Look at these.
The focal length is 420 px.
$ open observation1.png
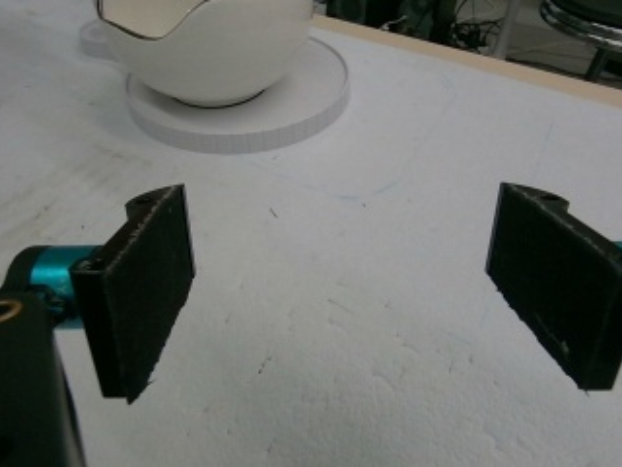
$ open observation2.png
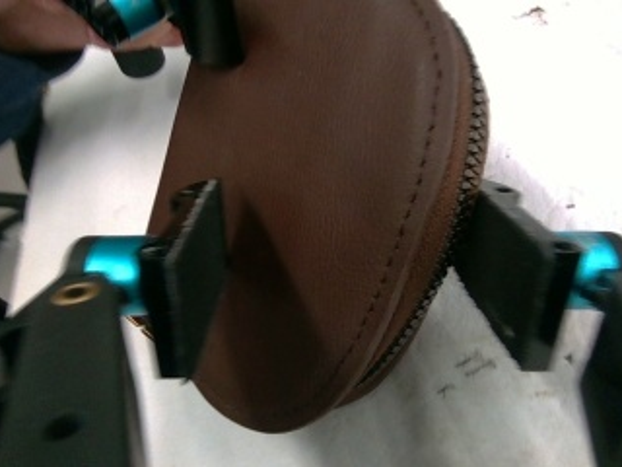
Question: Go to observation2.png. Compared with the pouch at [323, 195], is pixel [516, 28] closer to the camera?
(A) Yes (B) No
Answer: (B) No

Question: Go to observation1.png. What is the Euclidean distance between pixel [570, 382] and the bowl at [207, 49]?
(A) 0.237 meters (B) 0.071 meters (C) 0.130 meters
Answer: (A) 0.237 meters

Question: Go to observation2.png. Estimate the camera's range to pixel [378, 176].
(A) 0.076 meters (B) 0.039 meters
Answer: (A) 0.076 meters

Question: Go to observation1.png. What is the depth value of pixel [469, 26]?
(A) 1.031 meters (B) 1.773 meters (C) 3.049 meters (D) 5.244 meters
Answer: (B) 1.773 meters

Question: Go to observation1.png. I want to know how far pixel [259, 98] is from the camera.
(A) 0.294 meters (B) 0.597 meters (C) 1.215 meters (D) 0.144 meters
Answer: (A) 0.294 meters

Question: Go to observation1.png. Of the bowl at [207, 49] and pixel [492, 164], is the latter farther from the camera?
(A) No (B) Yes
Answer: (B) Yes

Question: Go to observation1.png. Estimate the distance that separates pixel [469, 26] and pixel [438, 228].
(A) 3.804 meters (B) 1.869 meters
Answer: (B) 1.869 meters

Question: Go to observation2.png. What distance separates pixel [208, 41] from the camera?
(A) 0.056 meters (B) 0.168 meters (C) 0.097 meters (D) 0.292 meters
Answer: (C) 0.097 meters

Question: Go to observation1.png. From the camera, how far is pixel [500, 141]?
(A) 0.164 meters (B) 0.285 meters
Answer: (B) 0.285 meters

